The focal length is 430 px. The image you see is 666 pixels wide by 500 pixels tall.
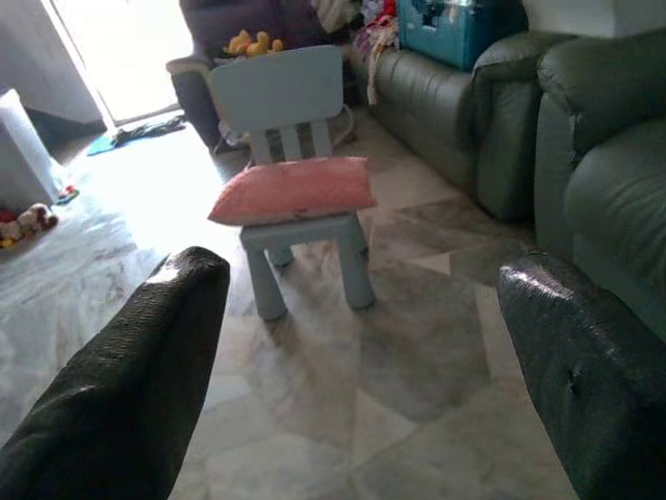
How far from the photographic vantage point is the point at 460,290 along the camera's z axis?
1.181 m

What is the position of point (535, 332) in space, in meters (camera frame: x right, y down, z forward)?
(0.039, 0.017, 0.085)

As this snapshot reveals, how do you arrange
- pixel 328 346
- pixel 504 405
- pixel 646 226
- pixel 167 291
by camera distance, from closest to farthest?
pixel 167 291 < pixel 646 226 < pixel 504 405 < pixel 328 346

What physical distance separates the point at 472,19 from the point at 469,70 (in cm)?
14.2

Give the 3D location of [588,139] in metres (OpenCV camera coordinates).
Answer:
(0.493, -0.218, 0.838)

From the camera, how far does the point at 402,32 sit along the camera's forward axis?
1.651 m

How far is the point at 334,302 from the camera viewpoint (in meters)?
1.238

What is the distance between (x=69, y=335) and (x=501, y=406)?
1.286 metres

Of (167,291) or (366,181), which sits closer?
(167,291)

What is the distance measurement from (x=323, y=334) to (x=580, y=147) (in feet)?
2.432

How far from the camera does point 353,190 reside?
3.426ft

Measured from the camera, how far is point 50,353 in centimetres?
130.0

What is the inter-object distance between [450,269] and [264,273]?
0.536m

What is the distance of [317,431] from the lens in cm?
92.8

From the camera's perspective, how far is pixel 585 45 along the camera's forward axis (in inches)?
34.74

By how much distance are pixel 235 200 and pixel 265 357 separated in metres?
0.417

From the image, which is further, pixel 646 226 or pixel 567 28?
pixel 567 28

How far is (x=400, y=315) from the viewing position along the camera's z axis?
3.777 feet

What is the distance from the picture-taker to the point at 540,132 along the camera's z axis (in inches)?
39.08

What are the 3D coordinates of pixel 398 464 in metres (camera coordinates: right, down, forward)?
(0.119, 0.429, 0.852)

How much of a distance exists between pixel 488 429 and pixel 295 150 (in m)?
0.857

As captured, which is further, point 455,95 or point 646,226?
point 455,95

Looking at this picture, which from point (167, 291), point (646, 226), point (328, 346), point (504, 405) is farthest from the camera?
point (328, 346)
